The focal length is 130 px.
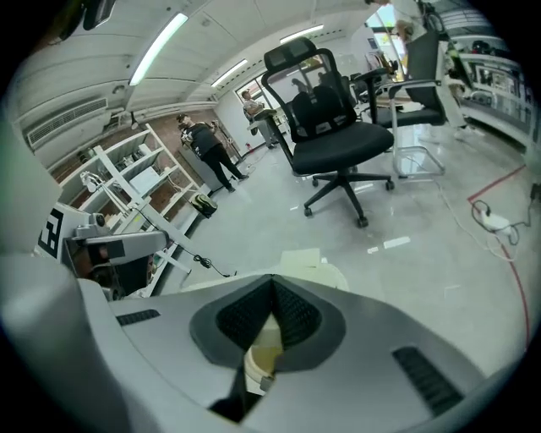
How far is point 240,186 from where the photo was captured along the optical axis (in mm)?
2346

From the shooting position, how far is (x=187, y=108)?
8.834 ft

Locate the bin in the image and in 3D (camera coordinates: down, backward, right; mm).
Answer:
(314,267), at (117, -259, 94)

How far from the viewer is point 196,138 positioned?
1797mm

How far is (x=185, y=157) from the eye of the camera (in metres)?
2.654

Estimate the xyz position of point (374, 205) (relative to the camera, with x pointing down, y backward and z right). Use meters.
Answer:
(-0.058, -0.687, 0.661)

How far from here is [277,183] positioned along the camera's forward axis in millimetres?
1602

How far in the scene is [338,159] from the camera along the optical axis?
1.597 feet

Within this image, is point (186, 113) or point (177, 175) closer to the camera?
point (177, 175)

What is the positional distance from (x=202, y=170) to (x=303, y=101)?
2954 mm

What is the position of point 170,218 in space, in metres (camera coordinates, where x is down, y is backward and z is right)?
(0.090, -2.169, -2.042)

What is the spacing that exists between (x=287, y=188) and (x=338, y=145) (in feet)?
2.866

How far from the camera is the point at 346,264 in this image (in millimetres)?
564

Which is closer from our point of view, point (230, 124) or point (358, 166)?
point (358, 166)

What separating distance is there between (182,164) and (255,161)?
1.898 m

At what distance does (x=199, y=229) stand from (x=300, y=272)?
209.1 cm

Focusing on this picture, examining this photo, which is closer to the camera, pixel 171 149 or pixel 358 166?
pixel 358 166

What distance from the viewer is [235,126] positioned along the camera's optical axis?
4469 millimetres
